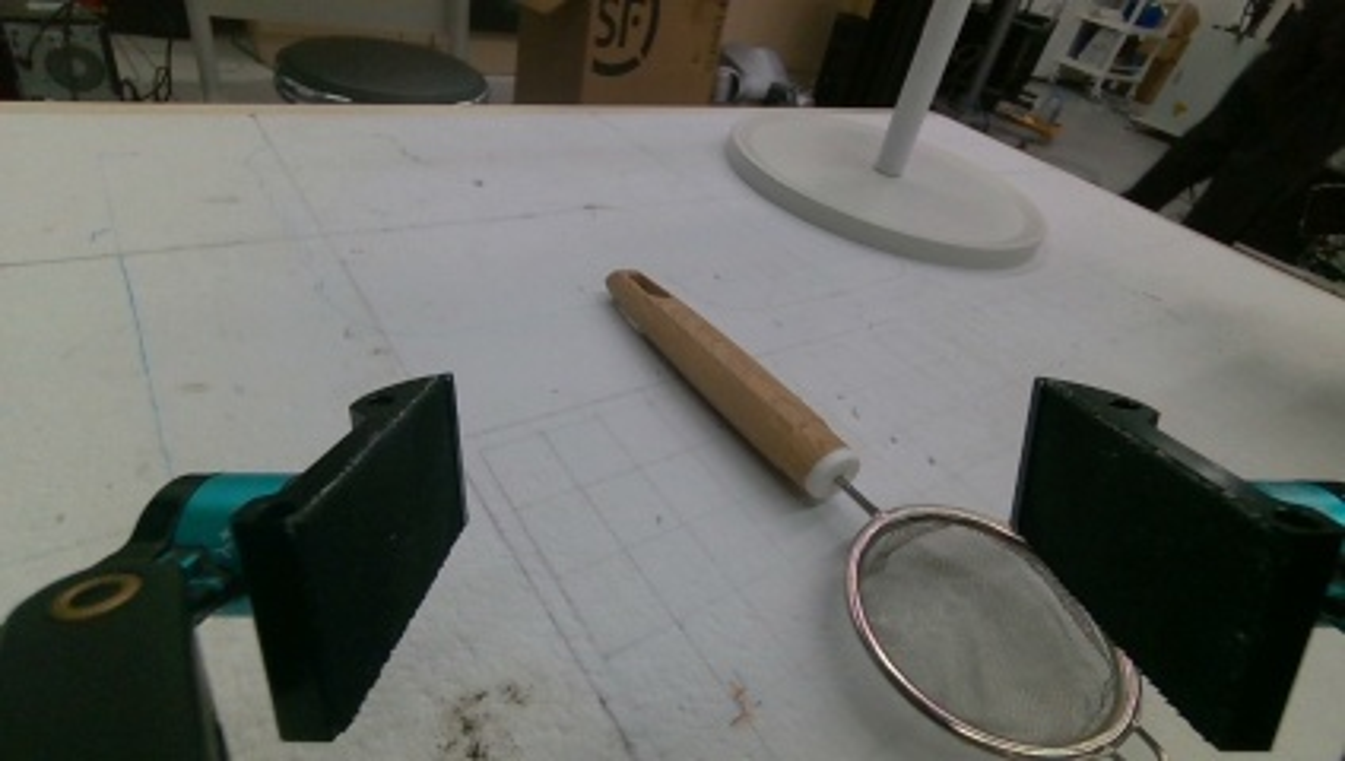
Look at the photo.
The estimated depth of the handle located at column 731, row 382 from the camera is 226 millimetres.
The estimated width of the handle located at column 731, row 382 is 20 millimetres.
